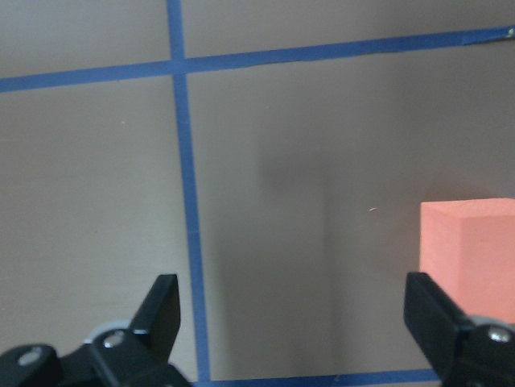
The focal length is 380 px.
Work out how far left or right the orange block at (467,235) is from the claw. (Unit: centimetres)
Right: 10.0 centimetres
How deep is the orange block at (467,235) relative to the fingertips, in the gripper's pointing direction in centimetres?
5.3 centimetres
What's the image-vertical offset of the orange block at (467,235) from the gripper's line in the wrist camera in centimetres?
Up: 0.4 centimetres
